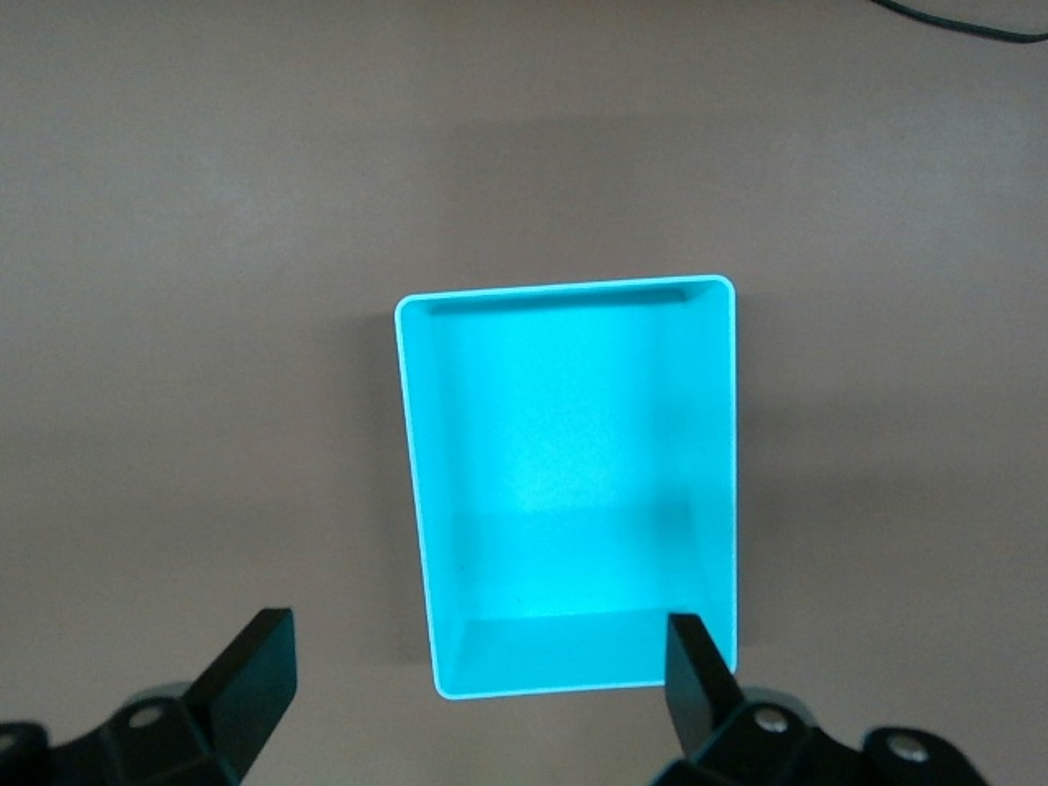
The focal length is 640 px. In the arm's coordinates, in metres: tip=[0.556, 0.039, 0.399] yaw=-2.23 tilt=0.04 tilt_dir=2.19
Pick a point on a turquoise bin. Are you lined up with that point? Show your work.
Turquoise bin: at (569, 408)
Going straight down, the gripper lands at: (516, 394)
Offset right in the picture ≈ 0.045 m
Offset up in the picture ≈ -0.014 m
Picture right, in the arm's axes = (cos(yaw), sin(yaw)) = (cos(-2.23), sin(-2.23)) = (-0.612, -0.790)
Picture up, in the arm's axes = (-sin(yaw), cos(yaw)) = (0.790, -0.612)
Move = offset right · picture right + offset up · picture up = 0.045 · (-0.612, -0.790) + (-0.014) · (0.790, -0.612) = (-0.039, -0.027) m
Goal = tip + move = (0.556, 0.039) + (-0.039, -0.027) = (0.517, 0.012) m
Distance to move = √((-0.039)² + (-0.027)²) = 0.047 m
Lined up (within 0.02 m)? 0.047 ≥ 0.02, so no
